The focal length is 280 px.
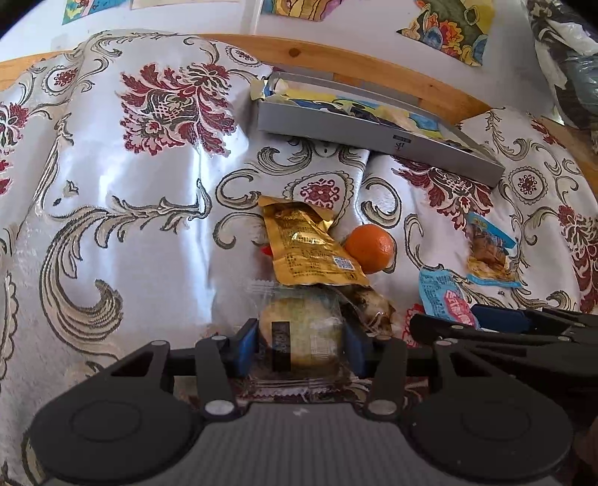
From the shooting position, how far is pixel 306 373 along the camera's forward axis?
0.436 feet

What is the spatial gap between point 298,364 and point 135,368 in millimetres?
79

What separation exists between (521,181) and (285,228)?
407mm

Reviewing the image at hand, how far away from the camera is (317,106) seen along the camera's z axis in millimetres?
403

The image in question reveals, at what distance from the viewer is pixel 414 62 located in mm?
477

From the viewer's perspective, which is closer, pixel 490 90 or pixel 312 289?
pixel 312 289

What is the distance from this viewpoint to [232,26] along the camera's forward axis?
0.415m

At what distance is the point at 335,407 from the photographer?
0.060 meters

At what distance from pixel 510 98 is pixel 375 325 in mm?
779

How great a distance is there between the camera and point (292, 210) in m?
0.216

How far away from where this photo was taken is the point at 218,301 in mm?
165

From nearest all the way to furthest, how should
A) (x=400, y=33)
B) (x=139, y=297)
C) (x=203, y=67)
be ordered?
1. (x=139, y=297)
2. (x=203, y=67)
3. (x=400, y=33)

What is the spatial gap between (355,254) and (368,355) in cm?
11.2

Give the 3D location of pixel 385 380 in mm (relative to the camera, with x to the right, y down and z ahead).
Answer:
(24, 34, 71)

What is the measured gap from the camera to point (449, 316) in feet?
0.572

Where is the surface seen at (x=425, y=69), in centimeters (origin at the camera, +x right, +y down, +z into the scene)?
(28.6, -44.2, 48.4)

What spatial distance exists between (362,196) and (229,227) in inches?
5.09

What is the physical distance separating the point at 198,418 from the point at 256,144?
0.999 feet

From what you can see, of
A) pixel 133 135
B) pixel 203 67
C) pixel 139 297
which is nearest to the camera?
pixel 139 297

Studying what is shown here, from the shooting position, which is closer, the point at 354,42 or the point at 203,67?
the point at 203,67

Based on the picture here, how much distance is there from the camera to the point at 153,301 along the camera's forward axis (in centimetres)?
14.1

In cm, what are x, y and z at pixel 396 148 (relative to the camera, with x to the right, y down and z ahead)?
(11.3, -13.4, 30.2)

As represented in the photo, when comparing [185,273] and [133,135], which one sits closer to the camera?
[185,273]
